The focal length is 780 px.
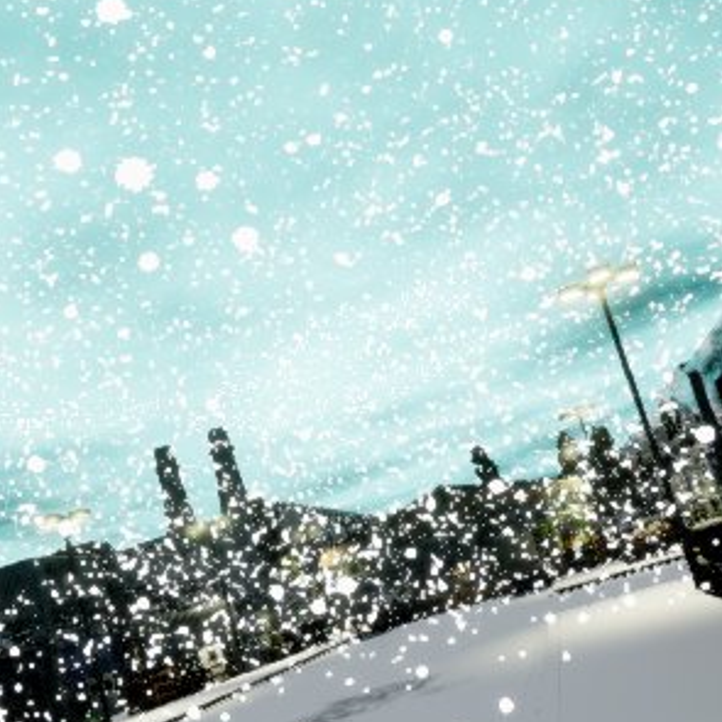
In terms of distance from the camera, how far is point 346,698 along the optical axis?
2203 centimetres

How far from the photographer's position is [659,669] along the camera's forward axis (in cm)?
1195

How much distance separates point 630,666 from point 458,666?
9978 millimetres

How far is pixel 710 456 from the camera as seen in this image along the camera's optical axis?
15.2m

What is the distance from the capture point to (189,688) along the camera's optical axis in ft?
141

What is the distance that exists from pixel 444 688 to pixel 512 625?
13.1 meters

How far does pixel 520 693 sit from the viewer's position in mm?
14792

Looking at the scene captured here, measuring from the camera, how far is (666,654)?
1305 cm

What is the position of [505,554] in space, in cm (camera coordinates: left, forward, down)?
(-971, 5081, 1316)

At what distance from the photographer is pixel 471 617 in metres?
42.8

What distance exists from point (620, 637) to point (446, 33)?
45.3ft

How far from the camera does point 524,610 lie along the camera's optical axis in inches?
1443

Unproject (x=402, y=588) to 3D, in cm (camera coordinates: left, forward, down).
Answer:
(-354, 6330, 1931)

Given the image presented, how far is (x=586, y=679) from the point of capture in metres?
12.9

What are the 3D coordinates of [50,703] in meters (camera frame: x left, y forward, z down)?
(17.50, 41.96, 19.45)
